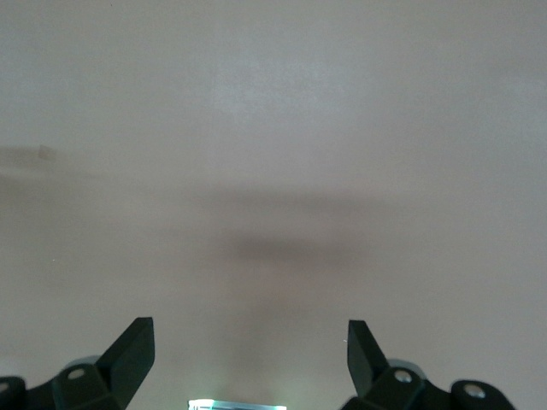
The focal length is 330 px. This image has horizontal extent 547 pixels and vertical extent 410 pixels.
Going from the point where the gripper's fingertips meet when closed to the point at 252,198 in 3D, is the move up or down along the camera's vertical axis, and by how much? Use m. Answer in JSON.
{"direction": "up", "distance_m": 0.073}

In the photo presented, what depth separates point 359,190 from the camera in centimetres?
55.6

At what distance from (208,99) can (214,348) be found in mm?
454

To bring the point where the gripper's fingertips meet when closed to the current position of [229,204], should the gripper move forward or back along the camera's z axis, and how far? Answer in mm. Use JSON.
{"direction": "forward", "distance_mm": 403}

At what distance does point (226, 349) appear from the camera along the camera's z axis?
626mm

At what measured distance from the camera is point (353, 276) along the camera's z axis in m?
0.588

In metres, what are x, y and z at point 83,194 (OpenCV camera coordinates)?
(-0.333, -0.021, 0.569)

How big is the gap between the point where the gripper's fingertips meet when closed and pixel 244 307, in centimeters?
46.3

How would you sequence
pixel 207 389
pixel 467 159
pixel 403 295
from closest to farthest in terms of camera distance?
1. pixel 467 159
2. pixel 403 295
3. pixel 207 389

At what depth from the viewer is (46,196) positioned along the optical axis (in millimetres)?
572

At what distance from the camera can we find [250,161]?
0.550m

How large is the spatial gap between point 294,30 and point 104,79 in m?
0.312

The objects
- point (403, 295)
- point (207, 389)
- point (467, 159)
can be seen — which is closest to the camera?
point (467, 159)

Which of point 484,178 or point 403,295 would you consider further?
point 403,295

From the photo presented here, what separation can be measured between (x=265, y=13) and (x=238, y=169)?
0.244 m

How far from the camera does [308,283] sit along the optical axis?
0.593m

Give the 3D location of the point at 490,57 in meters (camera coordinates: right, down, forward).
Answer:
(0.332, -0.230, 0.506)

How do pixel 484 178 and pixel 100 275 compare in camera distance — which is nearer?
pixel 484 178

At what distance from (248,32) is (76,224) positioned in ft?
1.436

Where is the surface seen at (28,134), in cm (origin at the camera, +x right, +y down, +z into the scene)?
(-41.5, -12.1, 55.0)

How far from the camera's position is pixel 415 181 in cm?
55.0

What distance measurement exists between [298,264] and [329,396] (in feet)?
0.930

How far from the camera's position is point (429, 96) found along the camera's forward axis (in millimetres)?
521

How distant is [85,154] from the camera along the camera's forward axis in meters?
0.554

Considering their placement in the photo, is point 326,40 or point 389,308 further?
point 389,308

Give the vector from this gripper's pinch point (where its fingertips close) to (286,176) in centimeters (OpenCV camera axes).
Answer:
(2.9, -11.0, 39.0)

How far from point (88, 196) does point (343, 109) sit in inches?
17.94
